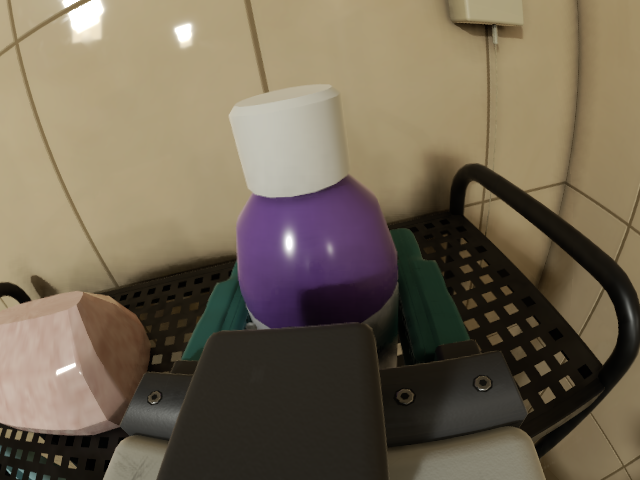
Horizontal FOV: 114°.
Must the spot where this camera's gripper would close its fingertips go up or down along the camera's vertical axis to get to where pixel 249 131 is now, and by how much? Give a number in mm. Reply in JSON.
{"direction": "up", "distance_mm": 37}

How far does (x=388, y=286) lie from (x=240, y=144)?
0.06 m

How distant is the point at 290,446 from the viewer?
36 millimetres

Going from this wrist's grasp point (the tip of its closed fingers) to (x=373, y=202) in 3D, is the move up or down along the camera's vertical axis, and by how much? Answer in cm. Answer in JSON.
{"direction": "up", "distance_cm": 2.2}

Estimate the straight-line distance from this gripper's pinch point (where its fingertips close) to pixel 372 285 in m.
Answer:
0.07

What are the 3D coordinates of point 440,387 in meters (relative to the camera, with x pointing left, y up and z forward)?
(-0.026, -0.032, 0.062)

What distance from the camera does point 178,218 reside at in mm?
332

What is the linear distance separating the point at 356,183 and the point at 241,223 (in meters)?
0.04

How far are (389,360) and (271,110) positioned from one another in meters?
0.10

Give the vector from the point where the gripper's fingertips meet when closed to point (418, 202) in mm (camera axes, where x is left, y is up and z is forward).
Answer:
(-115, 56, 220)

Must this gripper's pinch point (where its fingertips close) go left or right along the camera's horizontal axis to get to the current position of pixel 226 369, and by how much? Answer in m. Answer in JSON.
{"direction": "left", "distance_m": 0.020}

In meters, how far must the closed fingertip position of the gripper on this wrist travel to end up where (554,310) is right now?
0.20

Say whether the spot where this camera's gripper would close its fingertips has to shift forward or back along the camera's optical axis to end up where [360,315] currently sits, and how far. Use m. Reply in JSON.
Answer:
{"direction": "back", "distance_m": 0.066}

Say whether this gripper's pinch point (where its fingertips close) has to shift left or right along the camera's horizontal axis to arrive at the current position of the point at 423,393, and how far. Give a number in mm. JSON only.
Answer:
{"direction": "right", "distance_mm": 18}

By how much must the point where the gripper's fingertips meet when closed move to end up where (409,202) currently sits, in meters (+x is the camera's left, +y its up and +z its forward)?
(-0.103, 0.056, 0.218)

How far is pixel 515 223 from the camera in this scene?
429 millimetres

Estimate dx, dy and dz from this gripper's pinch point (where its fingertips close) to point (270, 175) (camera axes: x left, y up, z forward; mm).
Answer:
(17, 27, -79)

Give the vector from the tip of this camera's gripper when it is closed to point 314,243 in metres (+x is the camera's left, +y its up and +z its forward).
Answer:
(0.006, 0.010, -0.076)

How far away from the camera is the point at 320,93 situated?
0.07 metres

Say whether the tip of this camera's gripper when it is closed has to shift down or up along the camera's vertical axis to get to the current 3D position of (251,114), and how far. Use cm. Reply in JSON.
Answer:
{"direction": "up", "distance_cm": 4.0}
